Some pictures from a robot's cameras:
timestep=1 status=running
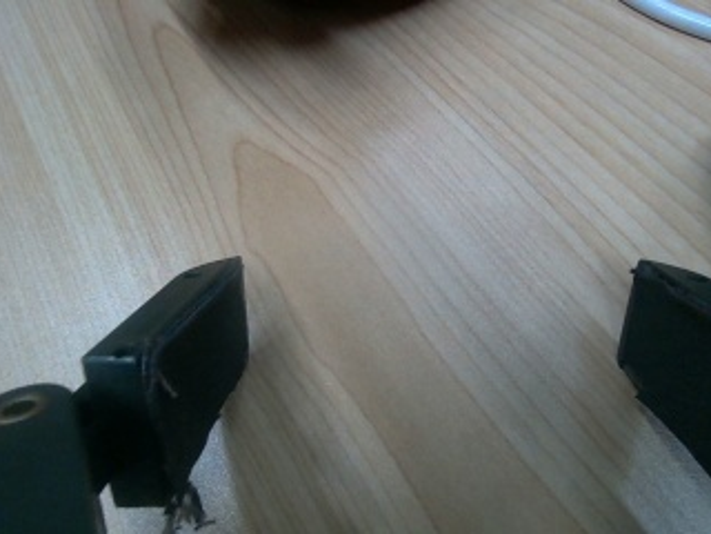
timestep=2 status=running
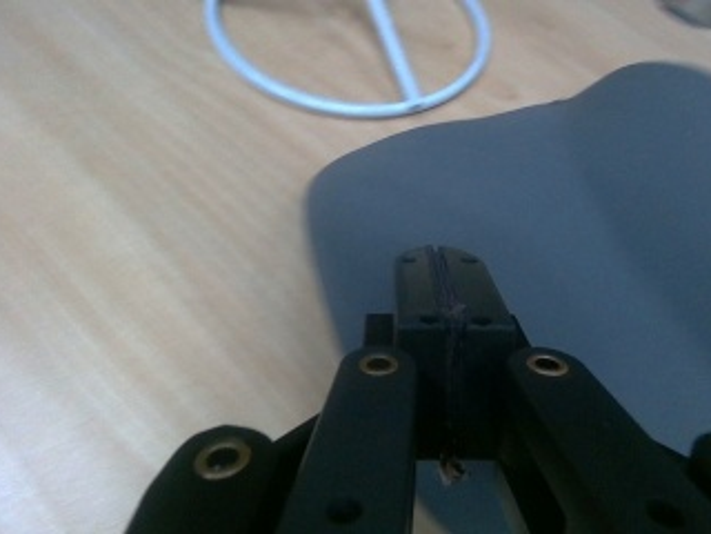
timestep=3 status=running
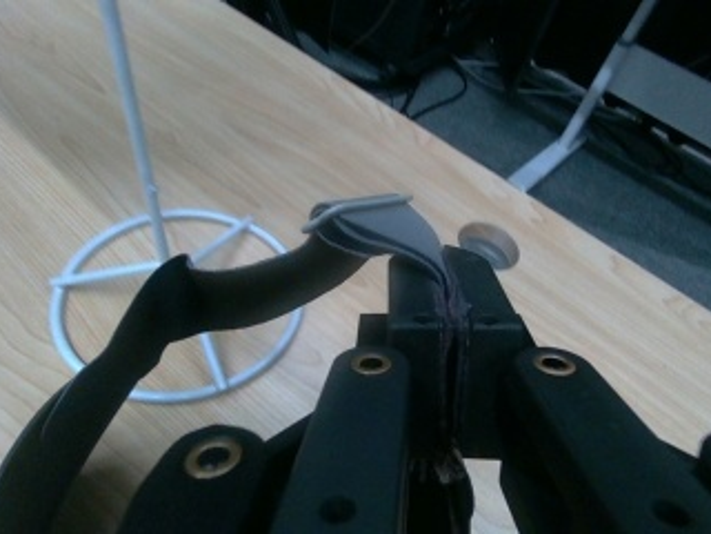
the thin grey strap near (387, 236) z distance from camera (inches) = 4.0
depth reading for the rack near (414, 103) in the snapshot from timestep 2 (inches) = 8.3
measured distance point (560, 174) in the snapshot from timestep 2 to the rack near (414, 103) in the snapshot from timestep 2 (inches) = 2.8
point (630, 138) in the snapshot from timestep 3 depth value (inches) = 65.6
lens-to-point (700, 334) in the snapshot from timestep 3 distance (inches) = 13.4
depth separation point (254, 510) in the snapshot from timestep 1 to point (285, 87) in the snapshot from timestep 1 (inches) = 2.0
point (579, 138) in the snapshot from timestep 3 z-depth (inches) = 59.8
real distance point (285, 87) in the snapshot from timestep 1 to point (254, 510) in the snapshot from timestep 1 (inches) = 4.4
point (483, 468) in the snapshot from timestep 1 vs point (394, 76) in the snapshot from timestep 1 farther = point (394, 76) in the snapshot from timestep 1
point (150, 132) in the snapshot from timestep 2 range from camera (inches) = 7.7
